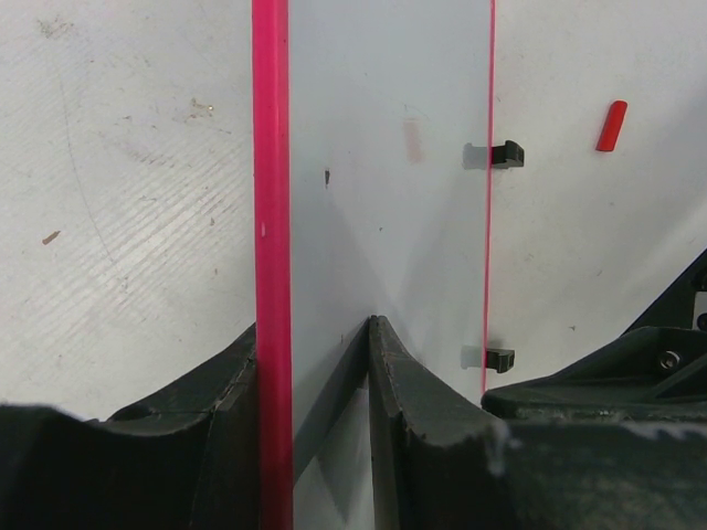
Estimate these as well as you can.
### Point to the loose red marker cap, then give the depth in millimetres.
[611, 125], 384 mm

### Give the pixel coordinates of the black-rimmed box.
I can't spot any black-rimmed box.

